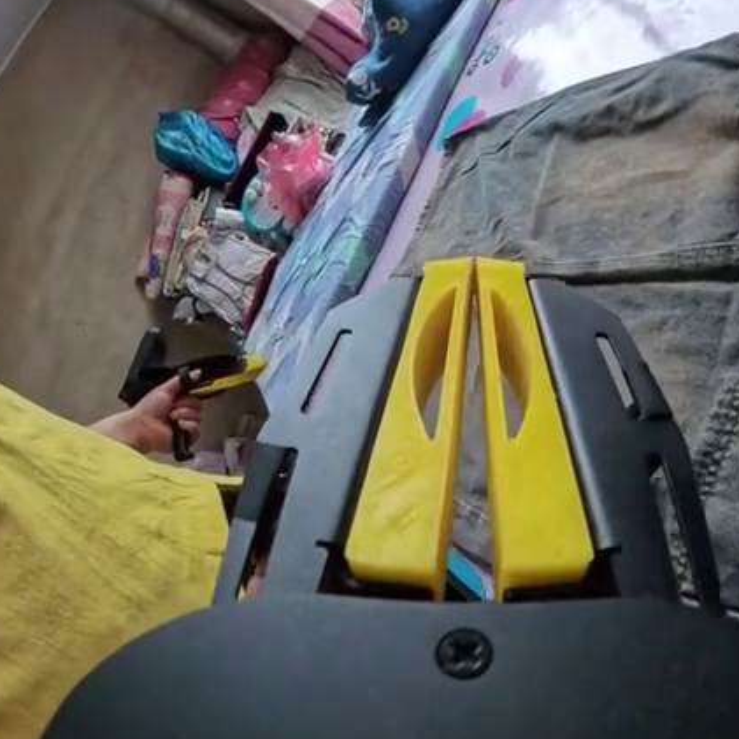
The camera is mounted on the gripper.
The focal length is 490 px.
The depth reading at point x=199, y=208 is 2.52m.
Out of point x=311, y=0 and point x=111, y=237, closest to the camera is point x=311, y=0.
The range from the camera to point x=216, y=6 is 2.46m.
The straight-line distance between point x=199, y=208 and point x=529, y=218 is 2.38m.
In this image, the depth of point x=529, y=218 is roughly 0.54m.
